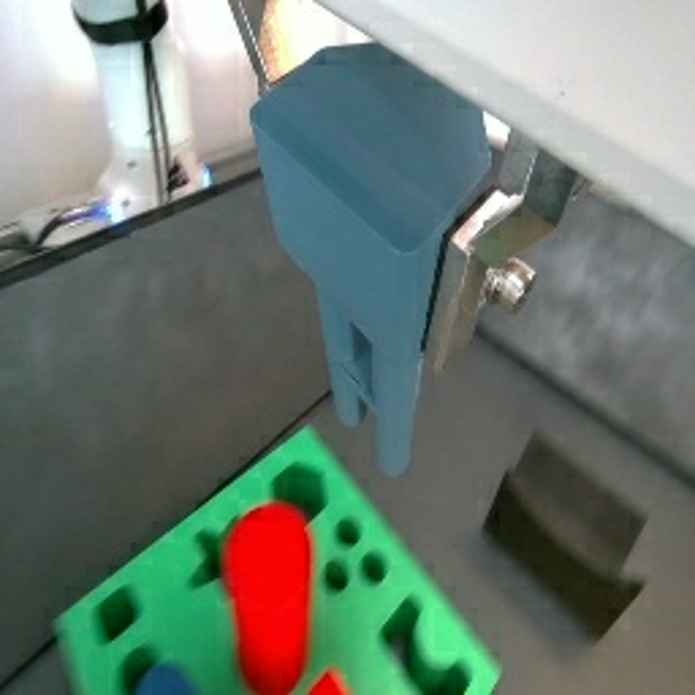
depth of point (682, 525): 45.9 cm
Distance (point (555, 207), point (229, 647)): 30.8 cm
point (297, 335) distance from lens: 50.2 cm
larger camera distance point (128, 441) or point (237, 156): point (237, 156)
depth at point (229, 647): 30.3 cm
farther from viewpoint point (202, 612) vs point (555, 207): point (202, 612)
